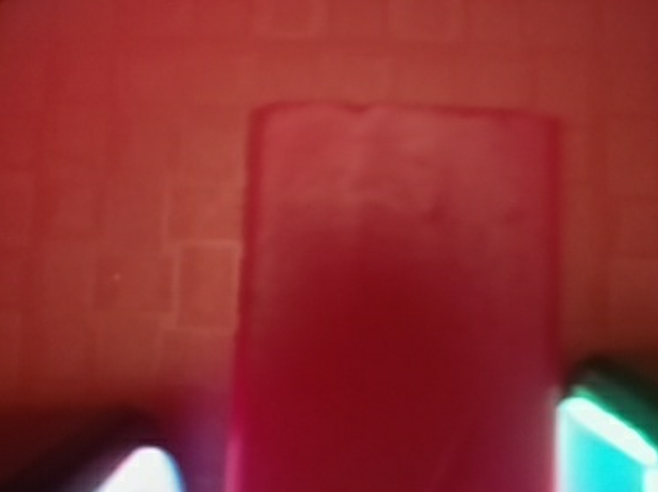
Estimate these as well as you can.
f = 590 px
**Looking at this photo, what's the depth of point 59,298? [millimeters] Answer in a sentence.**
Along the camera's viewing axis, point 59,298 is 69 mm out.

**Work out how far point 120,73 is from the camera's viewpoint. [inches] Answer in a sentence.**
The distance between the lens and point 120,73 is 2.8 in.

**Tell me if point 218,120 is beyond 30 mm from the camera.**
yes

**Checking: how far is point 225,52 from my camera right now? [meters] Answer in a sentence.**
The distance between the lens and point 225,52 is 0.070 m.

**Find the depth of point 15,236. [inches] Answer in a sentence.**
The estimated depth of point 15,236 from the camera is 2.7 in.

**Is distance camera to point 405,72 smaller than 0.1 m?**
yes

